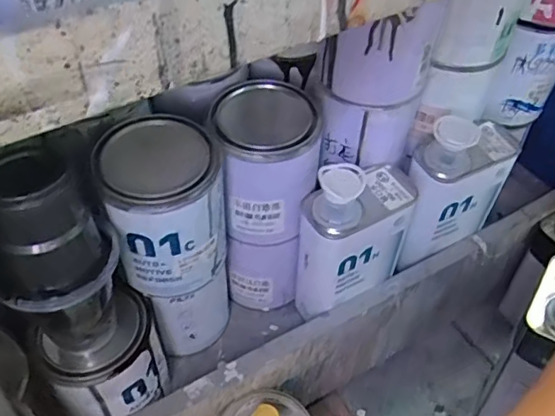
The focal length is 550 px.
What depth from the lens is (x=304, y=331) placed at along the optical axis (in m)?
0.593

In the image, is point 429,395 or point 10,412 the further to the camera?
point 429,395

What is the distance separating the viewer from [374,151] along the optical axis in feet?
1.788

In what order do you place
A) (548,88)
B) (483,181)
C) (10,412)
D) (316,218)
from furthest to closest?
(548,88), (483,181), (316,218), (10,412)

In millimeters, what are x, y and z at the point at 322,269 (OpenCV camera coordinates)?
(48, 66, 590)

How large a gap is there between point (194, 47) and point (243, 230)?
30.6 centimetres

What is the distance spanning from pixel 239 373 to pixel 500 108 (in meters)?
0.426

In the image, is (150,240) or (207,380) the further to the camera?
(207,380)

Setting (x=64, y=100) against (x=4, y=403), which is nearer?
(x=64, y=100)

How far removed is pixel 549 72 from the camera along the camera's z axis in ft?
1.989

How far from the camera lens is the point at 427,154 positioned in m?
0.558

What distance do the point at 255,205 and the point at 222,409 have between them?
0.730 ft

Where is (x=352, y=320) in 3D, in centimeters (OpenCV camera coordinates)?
(8.1, 12.1, 59.5)

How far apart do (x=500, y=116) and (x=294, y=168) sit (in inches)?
11.70

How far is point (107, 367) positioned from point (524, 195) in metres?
0.606

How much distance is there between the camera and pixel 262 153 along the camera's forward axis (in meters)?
0.471

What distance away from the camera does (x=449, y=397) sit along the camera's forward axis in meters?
0.754

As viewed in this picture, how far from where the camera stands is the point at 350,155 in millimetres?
552

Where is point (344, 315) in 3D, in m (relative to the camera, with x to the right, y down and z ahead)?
(0.072, 0.115, 0.593)

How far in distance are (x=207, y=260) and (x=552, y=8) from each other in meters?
0.408

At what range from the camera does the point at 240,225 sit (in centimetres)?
54.3

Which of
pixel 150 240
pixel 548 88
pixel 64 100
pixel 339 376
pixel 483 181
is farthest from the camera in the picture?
pixel 339 376

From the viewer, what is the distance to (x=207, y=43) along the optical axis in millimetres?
260
